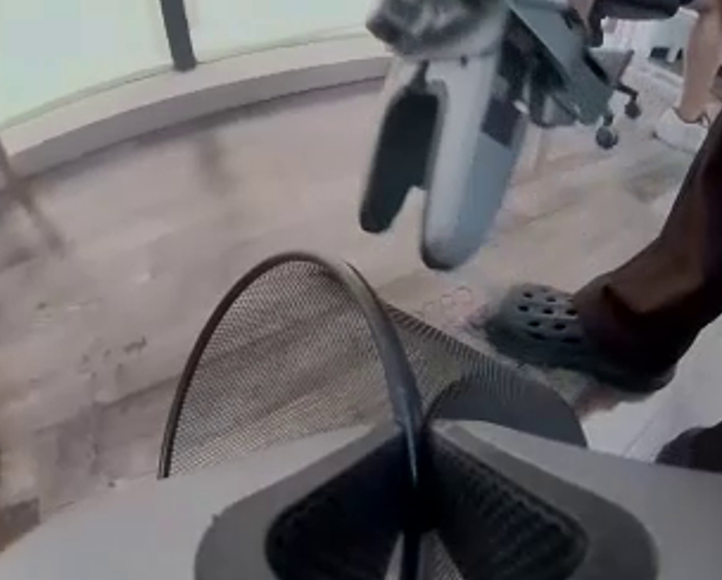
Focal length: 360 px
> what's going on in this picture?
a gripper is holding the rim of a dark mesh container, with another robotic-looking gripper above it and people's legs nearby.
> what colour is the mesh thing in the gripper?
black or dark grey
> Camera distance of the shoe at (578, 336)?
I'd estimate 39.5 cm.
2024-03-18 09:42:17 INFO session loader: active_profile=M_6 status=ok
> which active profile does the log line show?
M_6
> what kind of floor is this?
a wood-look plank floor
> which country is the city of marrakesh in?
marrakesh is in morocco.
